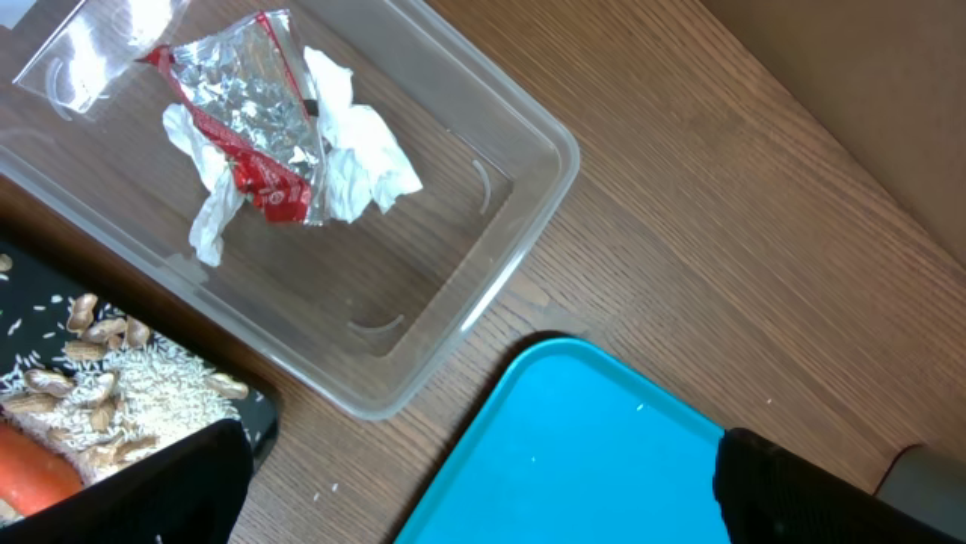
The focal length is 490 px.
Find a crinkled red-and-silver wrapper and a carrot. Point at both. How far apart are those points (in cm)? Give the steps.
Crinkled red-and-silver wrapper: at (236, 73), depth ≈ 27.0 cm
Carrot: at (38, 476), depth ≈ 28.4 cm
Offset across the image ≈ 26.1 cm
Depth offset = 28.4 - 27.0 = 1.4 cm
Distance = √(offset across the image² + depth offset²) = √(26.1² + 1.4²) = 26.1 cm
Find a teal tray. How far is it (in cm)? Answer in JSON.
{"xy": [578, 466], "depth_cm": 36.5}
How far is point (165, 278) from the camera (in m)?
0.250
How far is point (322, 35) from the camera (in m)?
0.334
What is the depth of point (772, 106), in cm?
39.3
